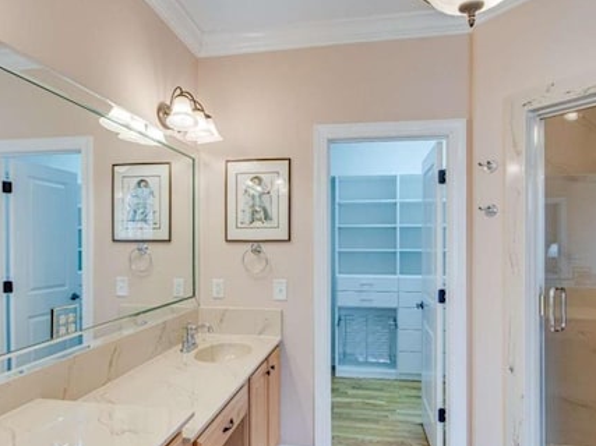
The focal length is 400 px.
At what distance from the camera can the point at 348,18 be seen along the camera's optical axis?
2.39 meters

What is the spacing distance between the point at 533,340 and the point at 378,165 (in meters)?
2.72

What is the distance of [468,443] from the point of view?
223cm

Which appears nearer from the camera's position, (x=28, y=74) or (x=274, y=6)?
(x=28, y=74)

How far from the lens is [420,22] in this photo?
7.75 ft

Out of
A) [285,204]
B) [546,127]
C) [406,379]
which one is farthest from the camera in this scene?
[406,379]

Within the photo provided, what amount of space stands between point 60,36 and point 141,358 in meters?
1.35

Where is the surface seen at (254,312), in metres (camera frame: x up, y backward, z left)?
(-0.56, -2.43, 0.27)

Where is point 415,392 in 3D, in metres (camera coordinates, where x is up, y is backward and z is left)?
(-1.56, -3.59, -1.07)

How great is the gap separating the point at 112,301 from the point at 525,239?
198 centimetres

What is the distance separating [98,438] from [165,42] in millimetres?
1956

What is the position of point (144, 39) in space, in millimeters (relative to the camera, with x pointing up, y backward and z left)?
(894, -2012, 757)

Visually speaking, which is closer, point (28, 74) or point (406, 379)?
point (28, 74)

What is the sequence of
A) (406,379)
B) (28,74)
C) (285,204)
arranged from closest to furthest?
(28,74) → (285,204) → (406,379)

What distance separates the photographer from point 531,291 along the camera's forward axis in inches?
78.8

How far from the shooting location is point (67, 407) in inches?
46.1

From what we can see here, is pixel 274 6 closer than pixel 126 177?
No

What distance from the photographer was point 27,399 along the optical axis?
1.19 metres

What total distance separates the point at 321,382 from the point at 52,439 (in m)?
1.65

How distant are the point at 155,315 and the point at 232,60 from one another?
5.34ft

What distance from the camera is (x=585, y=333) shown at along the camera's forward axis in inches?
79.8

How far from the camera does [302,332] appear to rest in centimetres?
240

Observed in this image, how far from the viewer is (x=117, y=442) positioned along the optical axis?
0.98 m
